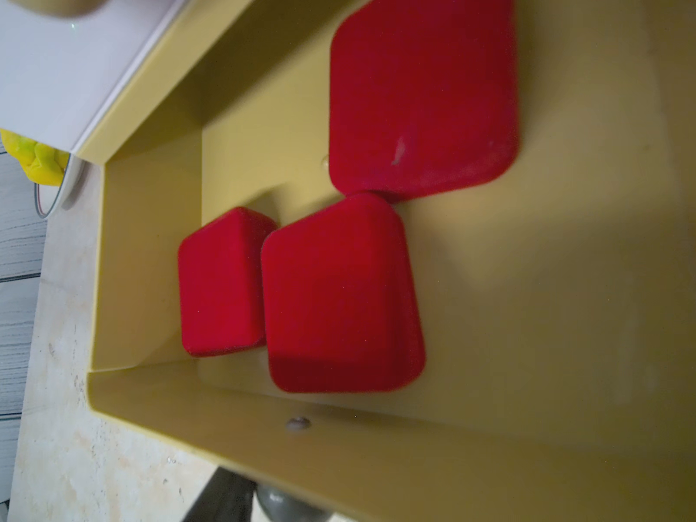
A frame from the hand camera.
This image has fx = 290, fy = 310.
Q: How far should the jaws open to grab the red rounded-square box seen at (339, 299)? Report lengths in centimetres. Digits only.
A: 5.2
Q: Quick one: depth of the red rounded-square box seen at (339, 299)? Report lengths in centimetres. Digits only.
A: 9.0
